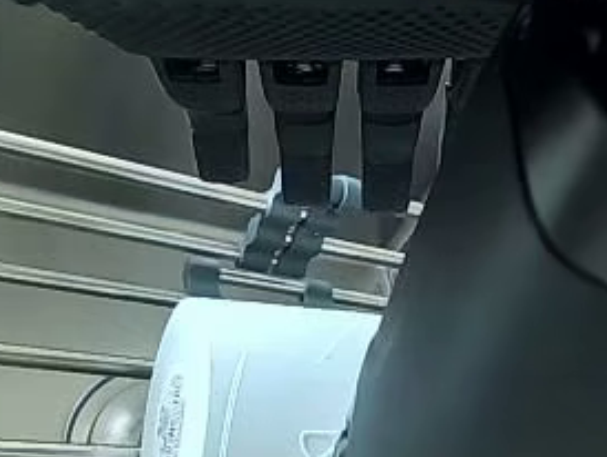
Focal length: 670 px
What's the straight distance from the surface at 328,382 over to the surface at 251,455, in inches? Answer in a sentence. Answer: A string stretched from the surface at 328,382 to the surface at 251,455 would measure 1.1in.
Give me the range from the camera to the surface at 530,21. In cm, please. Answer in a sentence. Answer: The surface at 530,21 lies at roughly 6.7cm from the camera.
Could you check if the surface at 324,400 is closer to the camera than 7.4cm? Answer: No
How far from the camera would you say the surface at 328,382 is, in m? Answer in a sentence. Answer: Relative to the camera, the surface at 328,382 sits at a depth of 0.187m.
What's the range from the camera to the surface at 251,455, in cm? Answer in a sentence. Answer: From the lens, the surface at 251,455 is about 17.9cm away.
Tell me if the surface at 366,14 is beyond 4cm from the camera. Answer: Yes
